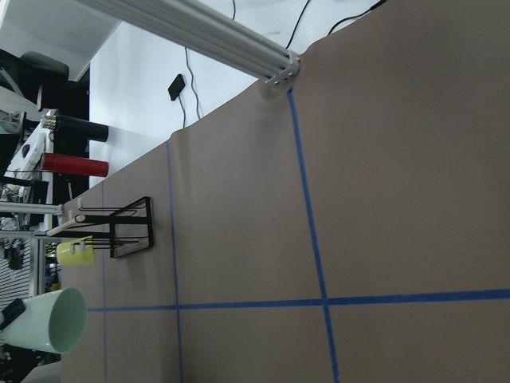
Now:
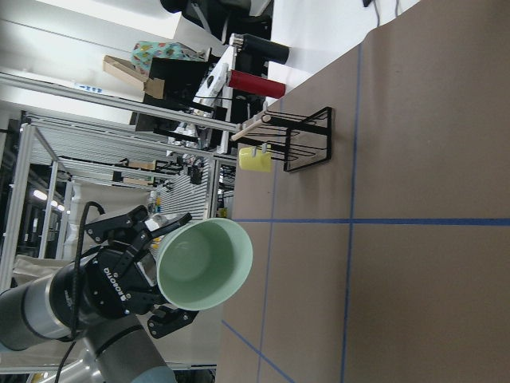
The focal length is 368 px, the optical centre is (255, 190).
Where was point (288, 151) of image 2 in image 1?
[113, 237]
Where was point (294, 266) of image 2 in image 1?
[130, 358]
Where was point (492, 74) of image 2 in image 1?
[264, 181]
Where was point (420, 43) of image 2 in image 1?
[213, 148]
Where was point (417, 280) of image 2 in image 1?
[235, 359]
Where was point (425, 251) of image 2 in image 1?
[237, 332]
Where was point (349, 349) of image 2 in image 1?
out of view
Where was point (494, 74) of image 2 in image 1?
[265, 181]
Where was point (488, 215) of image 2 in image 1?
[275, 297]
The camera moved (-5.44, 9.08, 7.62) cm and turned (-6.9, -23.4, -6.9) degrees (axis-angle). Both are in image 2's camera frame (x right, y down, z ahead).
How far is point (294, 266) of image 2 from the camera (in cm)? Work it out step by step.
Match in image 1: (130, 358)
Lens distortion: small
With the camera's turn undone = (130, 358) rotated by (6.9, 23.4, 6.9) degrees = (272, 293)
Disparity in y = 293 - 266 = 27 px
Pixels from centre = 293 - 190 = 103 px
Depth = (focal length · move down - pixels from centre · move ahead) / disparity = (368 · 9.08 - 103 · 7.62) / 27 = (3341.44 - 784.86) / 27 = 2556.58 / 27 = 94.7 cm
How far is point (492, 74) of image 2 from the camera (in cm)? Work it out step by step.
Match in image 1: (264, 181)
Lens distortion: small
With the camera's turn undone = (264, 181) rotated by (6.9, 23.4, 6.9) degrees = (430, 144)
Disparity in y = 144 - 74 = 70 px
Pixels from centre = 144 - 190 = -46 px
Depth = (focal length · move down - pixels from centre · move ahead) / disparity = (368 · 9.08 - (-46) · 7.62) / 70 = (3341.44 - (-350.52)) / 70 = 3691.96 / 70 = 52.7 cm
